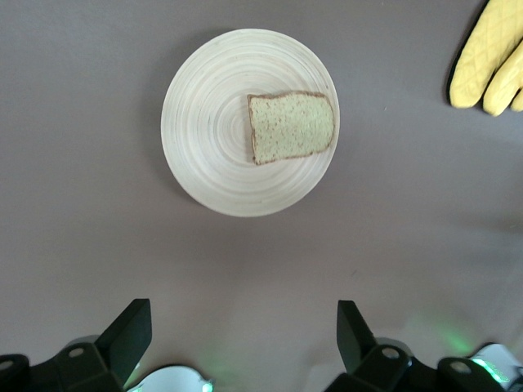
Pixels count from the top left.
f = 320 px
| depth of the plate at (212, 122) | 52.2 centimetres |
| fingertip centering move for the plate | 7.5 centimetres left / 15.7 centimetres up |
